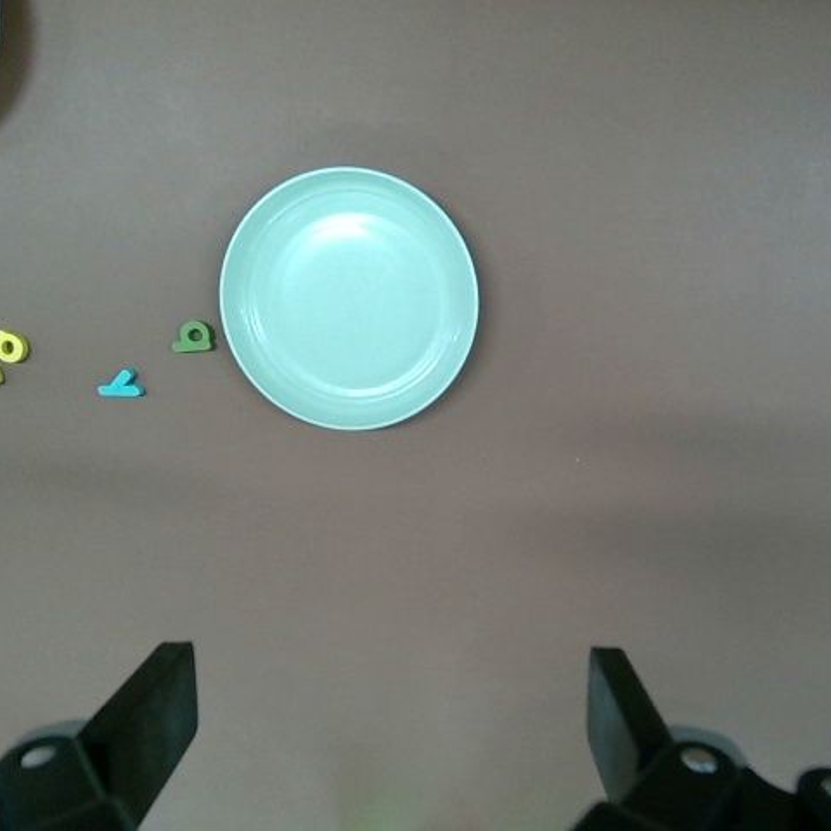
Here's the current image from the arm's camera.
0.3 m of clearance, enough for the green plate? Return a boolean. -> True
